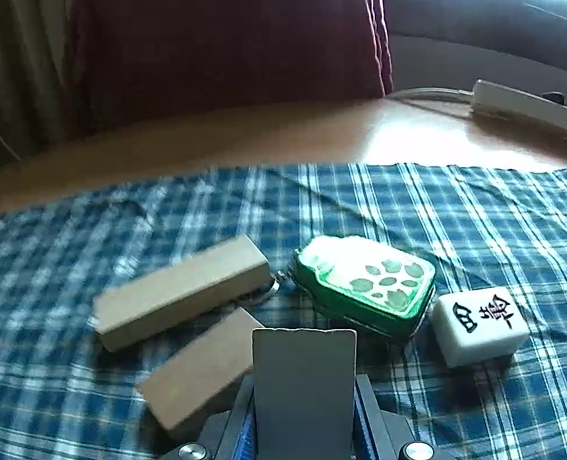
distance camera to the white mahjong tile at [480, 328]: 0.13 meters
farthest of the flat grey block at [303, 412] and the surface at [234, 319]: the surface at [234, 319]
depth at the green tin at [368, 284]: 0.15 meters
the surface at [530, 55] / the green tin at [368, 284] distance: 0.67 meters
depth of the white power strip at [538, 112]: 0.32 meters
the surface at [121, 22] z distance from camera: 0.40 meters
